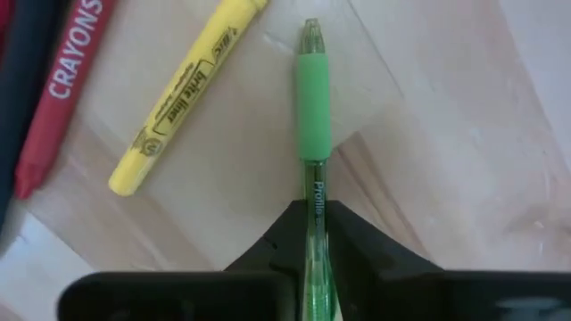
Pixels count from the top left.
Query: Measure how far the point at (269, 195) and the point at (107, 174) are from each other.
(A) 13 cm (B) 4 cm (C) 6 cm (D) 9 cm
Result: C
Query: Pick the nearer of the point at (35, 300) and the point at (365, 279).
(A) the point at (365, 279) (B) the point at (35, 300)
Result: A
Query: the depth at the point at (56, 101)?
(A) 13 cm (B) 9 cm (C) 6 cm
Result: B
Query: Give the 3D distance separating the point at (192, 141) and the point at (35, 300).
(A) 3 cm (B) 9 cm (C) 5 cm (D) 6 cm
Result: B
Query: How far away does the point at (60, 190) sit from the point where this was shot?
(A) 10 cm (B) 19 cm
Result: A
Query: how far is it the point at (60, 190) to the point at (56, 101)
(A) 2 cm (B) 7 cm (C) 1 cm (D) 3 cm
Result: D
